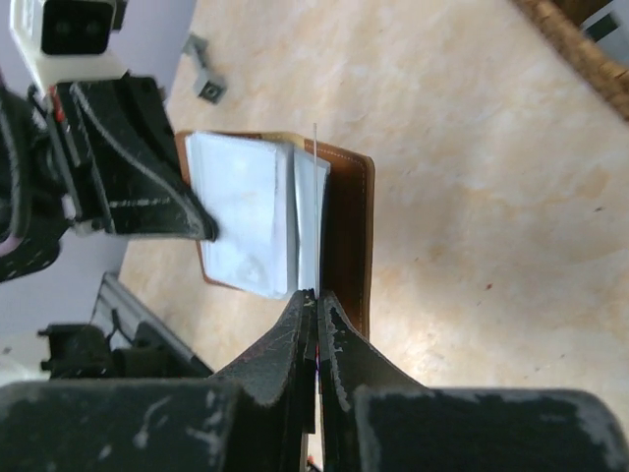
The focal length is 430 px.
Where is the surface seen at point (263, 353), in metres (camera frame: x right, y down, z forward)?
(-0.010, 0.024, 0.088)

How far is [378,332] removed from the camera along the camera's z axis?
34.8 cm

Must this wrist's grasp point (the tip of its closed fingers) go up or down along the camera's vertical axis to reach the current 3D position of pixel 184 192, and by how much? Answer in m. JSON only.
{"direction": "up", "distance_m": 0.047}

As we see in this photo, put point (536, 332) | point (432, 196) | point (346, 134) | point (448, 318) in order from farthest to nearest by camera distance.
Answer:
point (346, 134)
point (432, 196)
point (448, 318)
point (536, 332)

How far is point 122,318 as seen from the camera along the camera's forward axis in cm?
70.4

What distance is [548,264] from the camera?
265 millimetres

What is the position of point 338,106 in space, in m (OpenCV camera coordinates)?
(0.025, -0.131, 0.430)

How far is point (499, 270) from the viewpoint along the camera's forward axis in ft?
0.938

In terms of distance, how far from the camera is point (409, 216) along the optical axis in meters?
0.346

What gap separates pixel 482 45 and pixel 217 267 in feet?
0.859

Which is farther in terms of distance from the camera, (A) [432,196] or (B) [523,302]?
(A) [432,196]

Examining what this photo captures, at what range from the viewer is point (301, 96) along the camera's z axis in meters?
0.477

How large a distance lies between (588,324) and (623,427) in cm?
5.6

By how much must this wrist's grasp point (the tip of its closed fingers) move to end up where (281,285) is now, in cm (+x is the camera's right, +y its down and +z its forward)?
(-1.9, 0.6, 9.1)

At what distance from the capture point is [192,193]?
25.6 cm

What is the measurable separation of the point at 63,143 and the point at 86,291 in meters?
0.605

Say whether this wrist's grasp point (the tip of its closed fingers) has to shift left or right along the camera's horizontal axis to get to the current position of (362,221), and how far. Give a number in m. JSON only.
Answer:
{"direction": "right", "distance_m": 0.021}

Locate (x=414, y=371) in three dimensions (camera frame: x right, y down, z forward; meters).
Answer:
(0.076, 0.102, 0.318)

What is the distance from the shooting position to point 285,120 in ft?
1.605

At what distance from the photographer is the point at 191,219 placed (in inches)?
9.93

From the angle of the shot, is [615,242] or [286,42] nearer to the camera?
[615,242]

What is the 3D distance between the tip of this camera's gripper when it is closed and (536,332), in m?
0.184

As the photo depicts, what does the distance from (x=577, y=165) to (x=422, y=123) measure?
12.9 cm

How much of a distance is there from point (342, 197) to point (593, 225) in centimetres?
16.6

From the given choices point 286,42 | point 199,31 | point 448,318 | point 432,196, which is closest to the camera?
point 448,318

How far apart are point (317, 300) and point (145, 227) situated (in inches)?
7.68

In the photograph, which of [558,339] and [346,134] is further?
[346,134]
